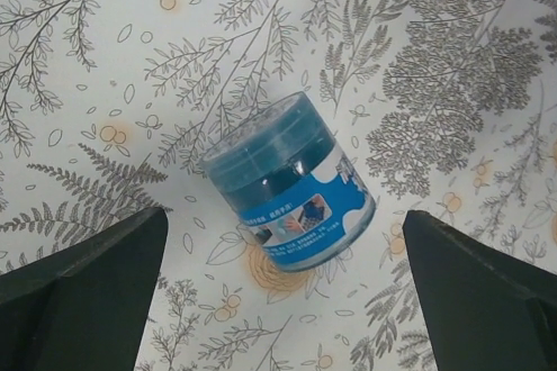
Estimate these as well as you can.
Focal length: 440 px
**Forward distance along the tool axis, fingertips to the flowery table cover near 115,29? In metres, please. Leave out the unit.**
0.123

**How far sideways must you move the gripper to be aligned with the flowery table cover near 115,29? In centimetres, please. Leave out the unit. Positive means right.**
-9.2

